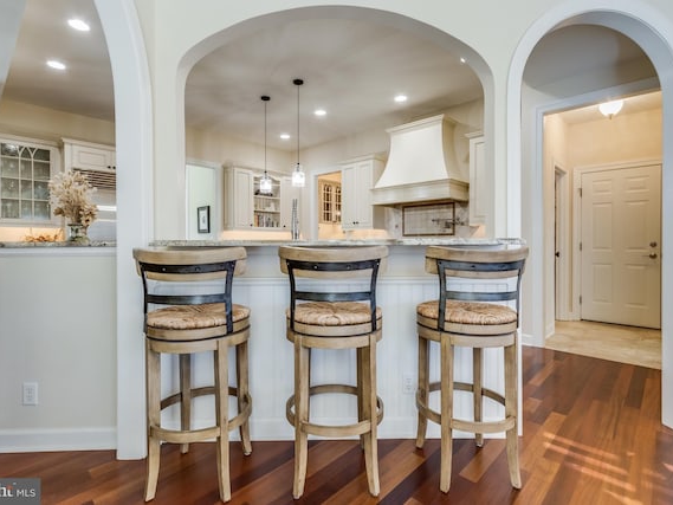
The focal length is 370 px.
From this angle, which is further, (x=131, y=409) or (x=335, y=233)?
(x=335, y=233)

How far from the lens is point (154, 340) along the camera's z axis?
1592 millimetres

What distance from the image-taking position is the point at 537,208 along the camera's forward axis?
3745 mm

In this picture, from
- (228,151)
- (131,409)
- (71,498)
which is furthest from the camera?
(228,151)

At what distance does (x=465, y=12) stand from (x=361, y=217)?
3.48m

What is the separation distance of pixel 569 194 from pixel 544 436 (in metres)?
4.13

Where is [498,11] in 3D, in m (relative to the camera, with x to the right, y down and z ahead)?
(0.90, -1.34, 2.07)

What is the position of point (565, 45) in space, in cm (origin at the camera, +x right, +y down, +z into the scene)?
(184, -166, 298)

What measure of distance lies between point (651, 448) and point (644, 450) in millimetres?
46

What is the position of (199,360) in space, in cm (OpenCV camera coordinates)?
(-76, 60, 207)

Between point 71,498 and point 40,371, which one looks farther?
point 40,371

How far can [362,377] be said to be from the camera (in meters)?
1.86

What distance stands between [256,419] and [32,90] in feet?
14.2

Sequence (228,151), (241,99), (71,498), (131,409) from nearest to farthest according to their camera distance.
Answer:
(71,498) < (131,409) < (241,99) < (228,151)

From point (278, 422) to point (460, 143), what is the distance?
3801mm

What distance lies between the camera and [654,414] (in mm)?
2346

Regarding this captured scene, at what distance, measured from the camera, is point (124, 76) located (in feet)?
6.15

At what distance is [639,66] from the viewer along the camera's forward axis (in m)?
3.19

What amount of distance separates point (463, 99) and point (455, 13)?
8.32 feet

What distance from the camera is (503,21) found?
6.76ft

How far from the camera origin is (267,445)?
2.02 m

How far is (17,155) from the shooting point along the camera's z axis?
428cm

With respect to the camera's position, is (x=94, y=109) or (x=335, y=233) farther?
(x=335, y=233)
